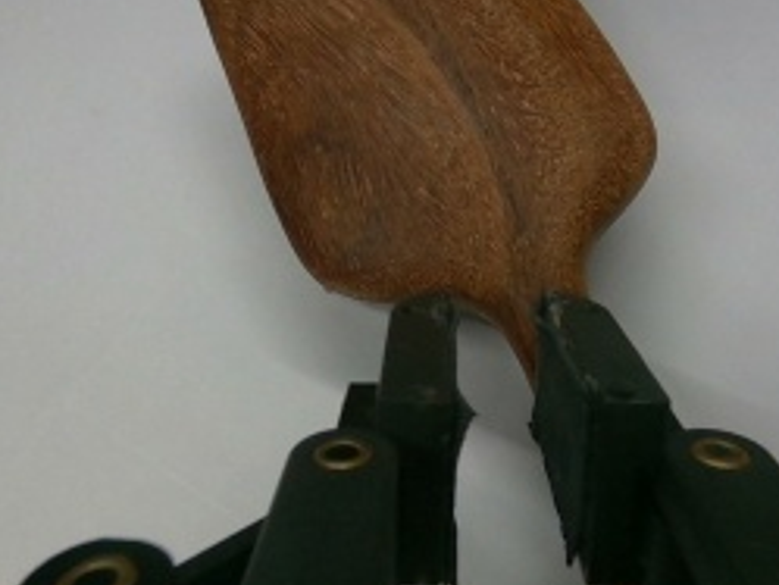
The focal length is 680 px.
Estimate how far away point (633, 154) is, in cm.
13.8
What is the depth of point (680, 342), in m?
0.149
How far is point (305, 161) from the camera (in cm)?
14.3
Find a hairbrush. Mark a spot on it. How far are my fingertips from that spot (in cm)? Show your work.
Where the fingertips would meet: pixel (490, 345), depth ≈ 11.2 cm
Hairbrush: pixel (414, 104), depth ≈ 13.9 cm
Forward = object depth − fingertip depth = 13.9 − 11.2 = 2.7 cm
Right of the fingertips ≈ -1.3 cm
Down from the fingertips ≈ -4.8 cm
Total distance = √(forward² + right² + down²) = √(2.7² + (-1.3)² + (-4.8)²) = 5.7 cm
